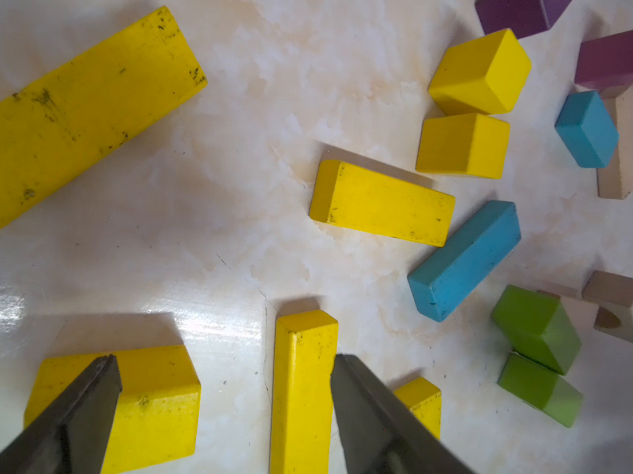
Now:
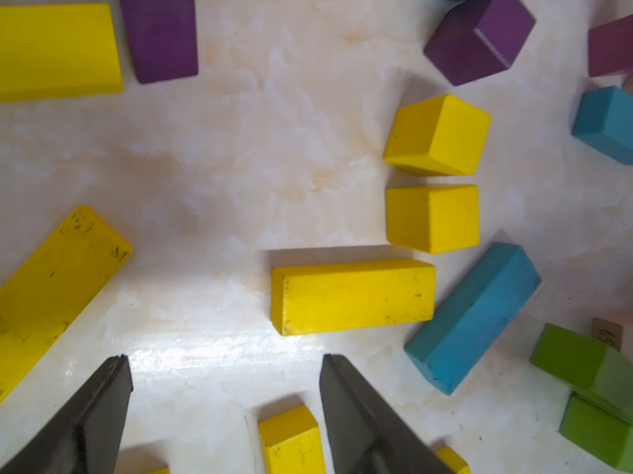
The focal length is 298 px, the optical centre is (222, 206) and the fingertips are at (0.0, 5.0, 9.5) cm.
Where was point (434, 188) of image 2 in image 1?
[478, 114]
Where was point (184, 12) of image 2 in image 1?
out of view
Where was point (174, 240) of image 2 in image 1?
[239, 97]
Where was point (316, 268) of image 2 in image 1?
[364, 167]
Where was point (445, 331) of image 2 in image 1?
[450, 261]
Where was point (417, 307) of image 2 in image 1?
[435, 231]
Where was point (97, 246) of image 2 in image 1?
[177, 59]
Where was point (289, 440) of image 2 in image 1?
[312, 330]
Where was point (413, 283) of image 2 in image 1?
[437, 206]
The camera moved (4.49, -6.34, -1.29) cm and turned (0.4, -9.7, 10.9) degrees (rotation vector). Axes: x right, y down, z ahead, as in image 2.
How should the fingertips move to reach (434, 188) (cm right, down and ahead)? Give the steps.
In image 1: (478, 114)
Lens distortion: small
Corrected for the turn = (478, 114) rotated by (-0.4, 9.7, -10.9) degrees = (552, 40)
Shift in y = 40 - 188 = -148 px
Pixels from centre = 40 - 206 = -166 px
Depth = (focal length * move down - pixels from centre * move ahead) / shift = (298 * (-6.34) - (-166) * (-1.29)) / (-148) = (-1889.32 - 214.14) / (-148) = -2103.46 / (-148) = 14.2 cm
Right of the camera = (x - centre x) * depth / focal length = (434 - 222) * 14.2 / 298 = 10.1 cm
Down from the camera = (y - centre y) * depth / focal length = (188 - 206) * 14.2 / 298 = -0.9 cm
Offset = (right, down, depth) - fingertips = (10.1, -0.9, 14.2) - (0.0, 5.0, 9.5) = (10.1, -5.9, 4.7) cm
Is that point where the fingertips would close? no
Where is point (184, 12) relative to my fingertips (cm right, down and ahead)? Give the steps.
In image 1: out of view, so can't triangulate
Depth by eye ~ 12.1 cm
Right of the camera ~ -1.6 cm
Down from the camera ~ -7.4 cm
Offset = (right, down, depth) - fingertips = (-1.6, -7.4, 12.1) - (0.0, 5.0, 9.5) = (-1.6, -12.4, 2.6) cm
Is that point where the fingertips would close? no
